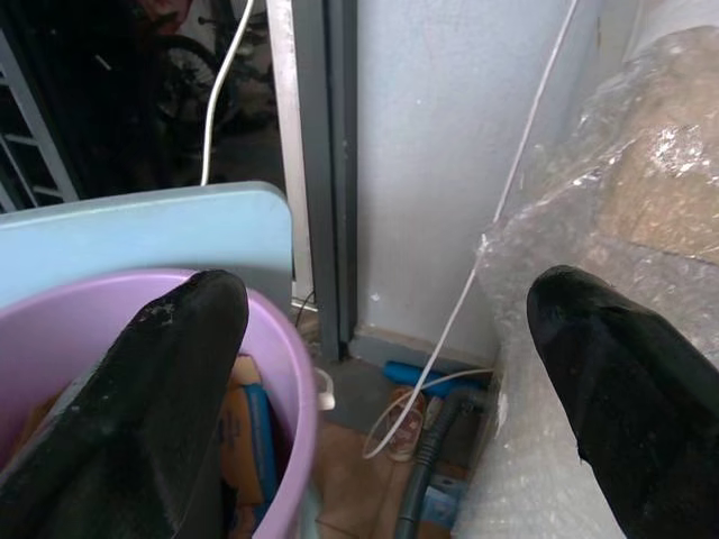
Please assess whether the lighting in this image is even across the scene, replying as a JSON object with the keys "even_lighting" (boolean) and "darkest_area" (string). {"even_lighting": false, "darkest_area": "upper left"}
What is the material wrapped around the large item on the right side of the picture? It is clear bubble wrap.
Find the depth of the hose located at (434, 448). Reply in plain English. I'd estimate 91 centimeters.
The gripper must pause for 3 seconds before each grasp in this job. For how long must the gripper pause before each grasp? The gripper must pause for 3 seconds before each grasp.
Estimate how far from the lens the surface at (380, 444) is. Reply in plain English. Looks like 93 centimeters.
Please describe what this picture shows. The picture shows a cluttered corner seen between two black gripper fingers, with a purple container on the left, a bubble-wrapped item on the right, and cables and assorted objects on a tiled floor.
